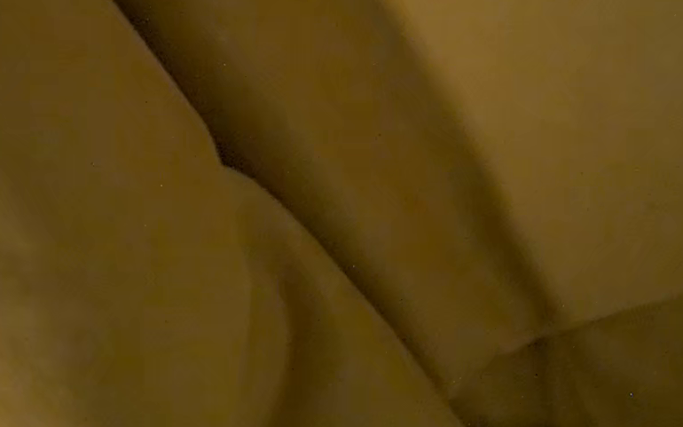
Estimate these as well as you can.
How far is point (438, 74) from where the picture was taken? 0.117 metres
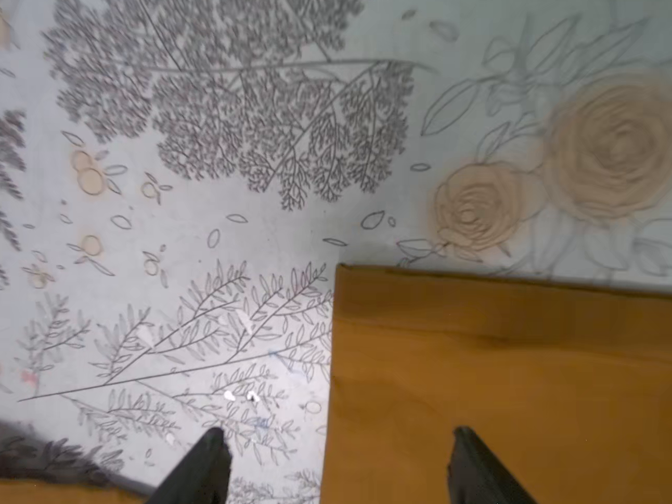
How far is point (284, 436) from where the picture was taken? 0.147 metres
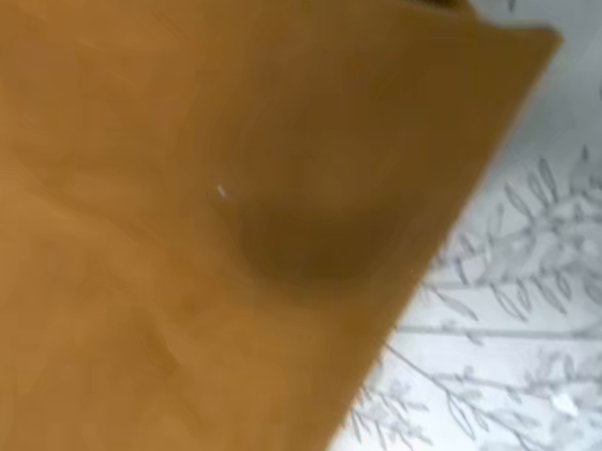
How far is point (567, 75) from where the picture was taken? 0.131 metres
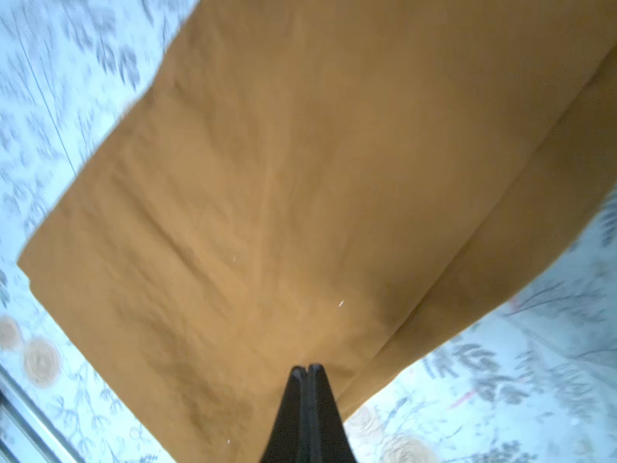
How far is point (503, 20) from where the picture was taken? 0.145 metres
